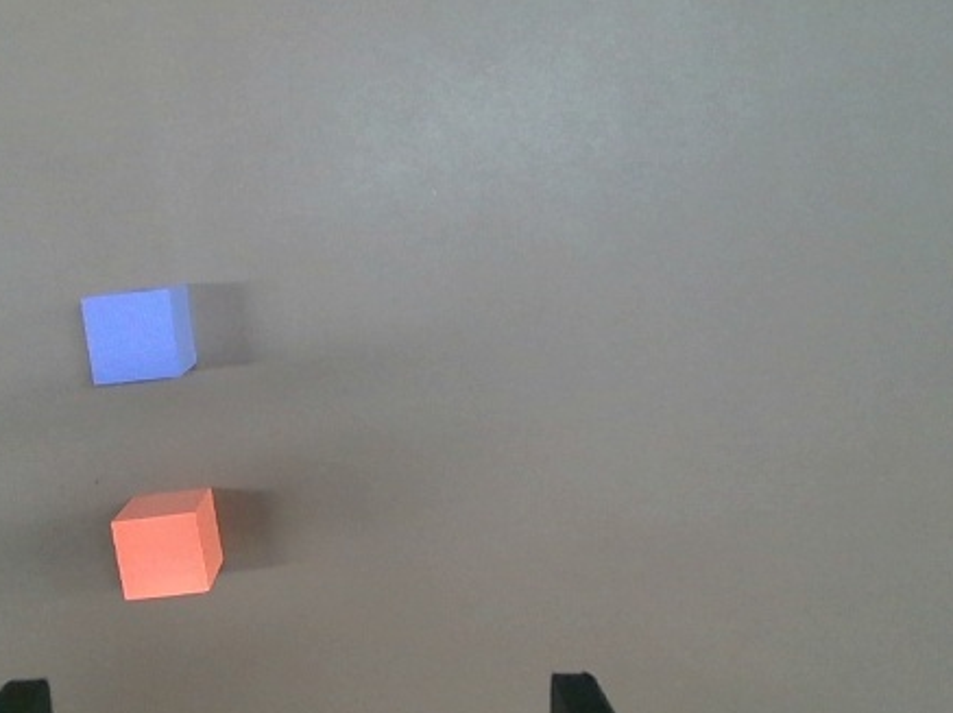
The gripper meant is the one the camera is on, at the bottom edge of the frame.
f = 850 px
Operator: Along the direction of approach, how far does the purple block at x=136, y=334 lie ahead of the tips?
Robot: around 41.0 centimeters
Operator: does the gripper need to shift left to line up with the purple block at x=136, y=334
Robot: yep
